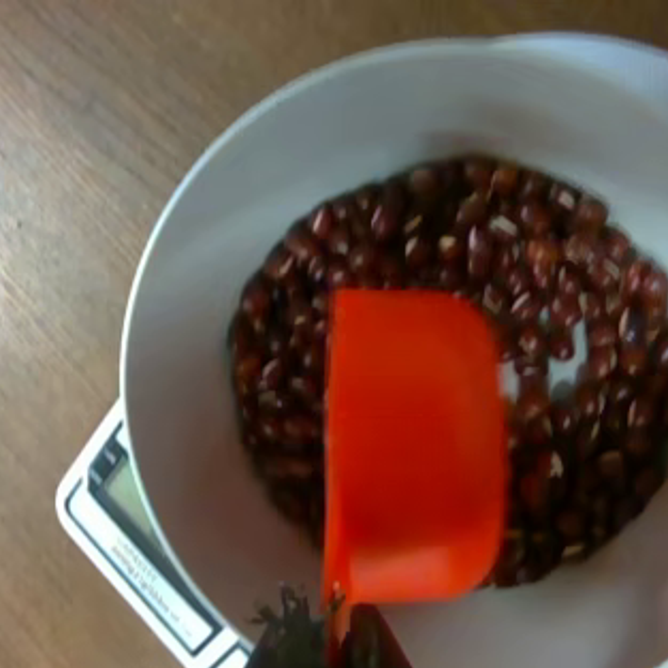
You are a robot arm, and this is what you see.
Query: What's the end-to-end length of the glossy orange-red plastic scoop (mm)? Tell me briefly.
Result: About 51 mm, I think.
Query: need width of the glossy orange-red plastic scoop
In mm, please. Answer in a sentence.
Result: I'd put it at 29 mm.
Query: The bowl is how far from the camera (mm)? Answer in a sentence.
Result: It's about 135 mm away.
